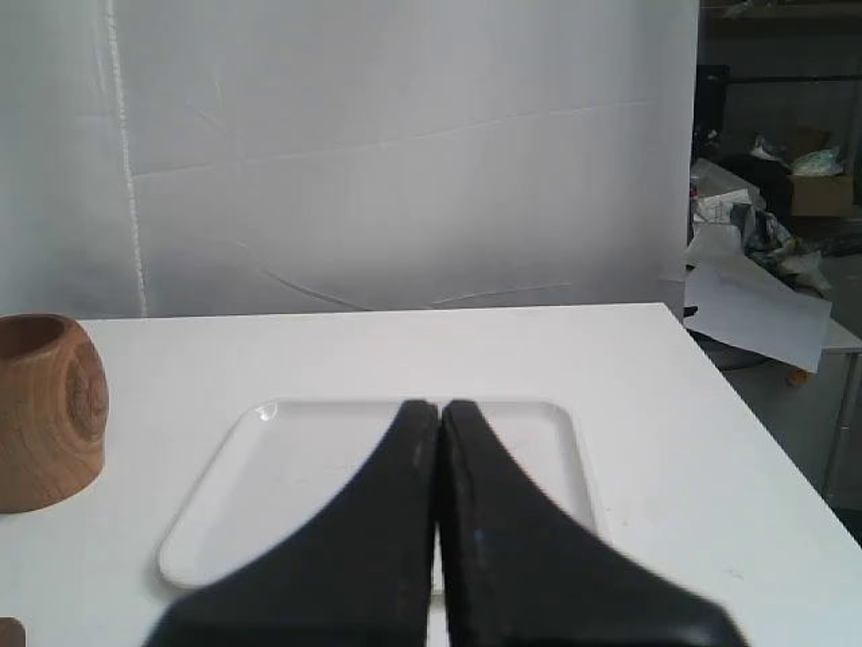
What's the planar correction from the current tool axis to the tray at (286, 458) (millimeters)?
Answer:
left: 104 mm / down: 210 mm
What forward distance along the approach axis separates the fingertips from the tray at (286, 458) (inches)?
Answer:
about 12.5 in
